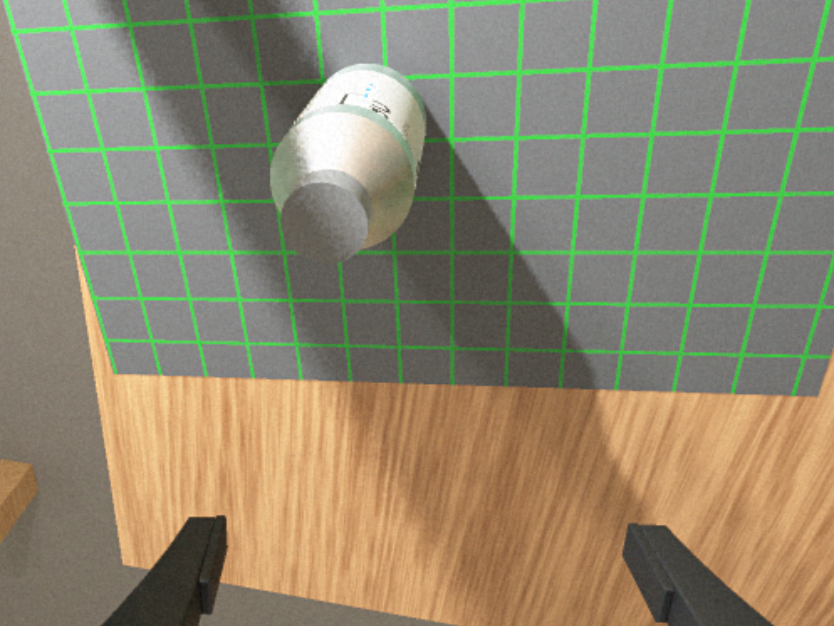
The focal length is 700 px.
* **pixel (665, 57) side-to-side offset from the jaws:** 5 inches right.
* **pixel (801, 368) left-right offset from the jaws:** 9 inches right.
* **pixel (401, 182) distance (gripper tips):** 5 inches.
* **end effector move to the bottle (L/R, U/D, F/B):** 1 inch left, 3 inches up, 4 inches forward.
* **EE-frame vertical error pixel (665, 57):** 4 inches up.
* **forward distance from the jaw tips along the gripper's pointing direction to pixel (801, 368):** 8 inches.
